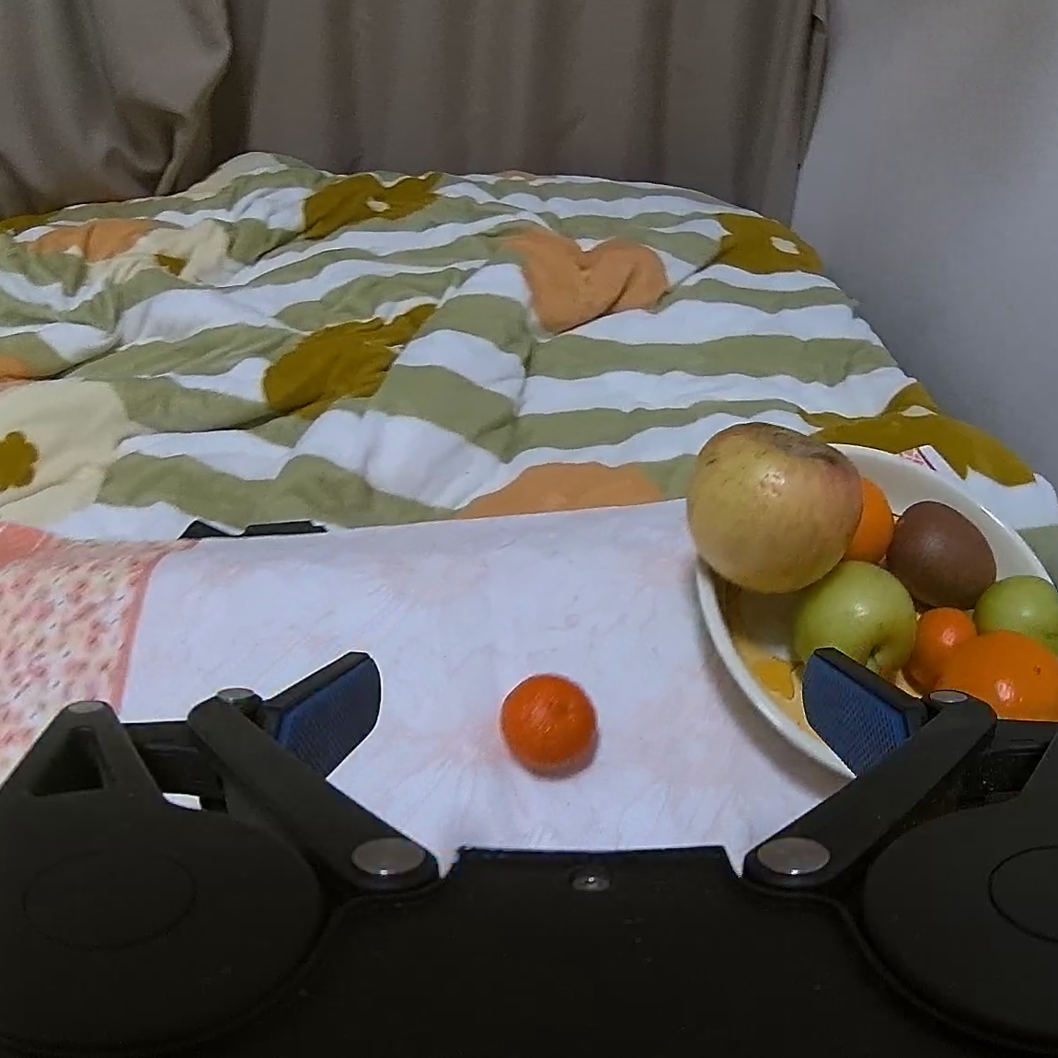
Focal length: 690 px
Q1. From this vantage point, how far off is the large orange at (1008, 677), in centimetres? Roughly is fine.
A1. Depth: 23 centimetres.

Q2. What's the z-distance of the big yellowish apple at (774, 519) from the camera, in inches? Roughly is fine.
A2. I'd say 10 inches.

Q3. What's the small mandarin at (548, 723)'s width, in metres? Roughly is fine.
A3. About 0.04 metres.

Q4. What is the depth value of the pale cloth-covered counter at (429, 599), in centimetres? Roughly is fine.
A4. That's 30 centimetres.

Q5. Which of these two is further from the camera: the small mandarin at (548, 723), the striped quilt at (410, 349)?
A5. It's the striped quilt.

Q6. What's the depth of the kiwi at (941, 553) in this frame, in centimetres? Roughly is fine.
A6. 31 centimetres.

